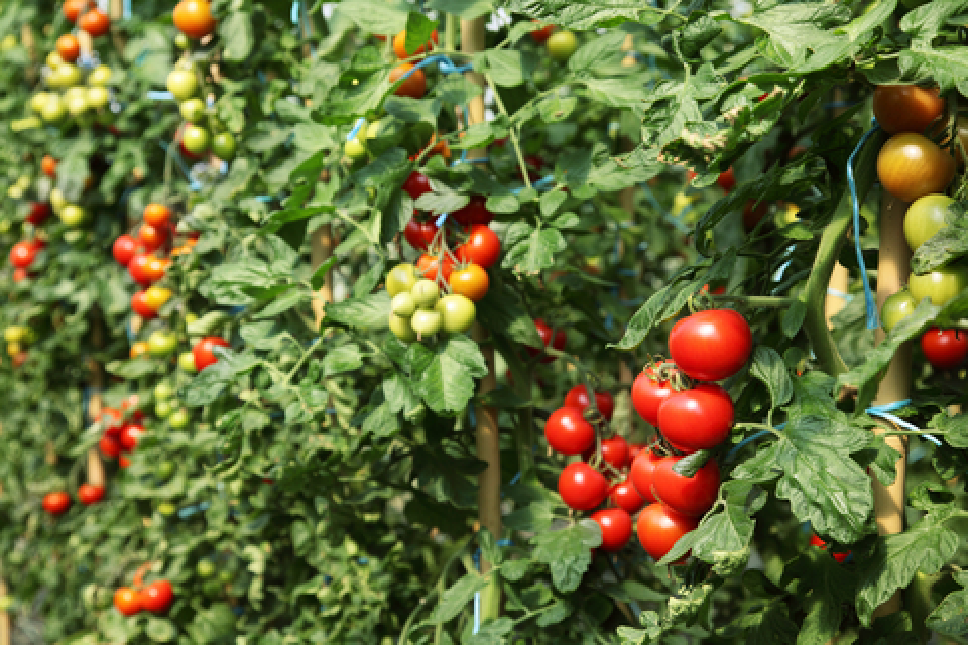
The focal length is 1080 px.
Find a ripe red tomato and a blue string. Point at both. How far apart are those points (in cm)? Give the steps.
Ripe red tomato: at (710, 343), depth ≈ 81.8 cm
Blue string: at (858, 230), depth ≈ 84.1 cm
Difference in the image plane ≈ 14.8 cm
Depth difference = 84.1 - 81.8 = 2.3 cm
Distance = √(difference in the image plane² + depth difference²) = √(14.8² + 2.3²) = 15.0 cm
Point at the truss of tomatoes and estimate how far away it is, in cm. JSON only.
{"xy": [678, 430], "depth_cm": 83.4}
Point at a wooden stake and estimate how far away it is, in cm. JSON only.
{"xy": [894, 371], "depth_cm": 87.4}
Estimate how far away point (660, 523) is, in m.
0.91
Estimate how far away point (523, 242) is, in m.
1.05
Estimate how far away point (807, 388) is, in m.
0.82
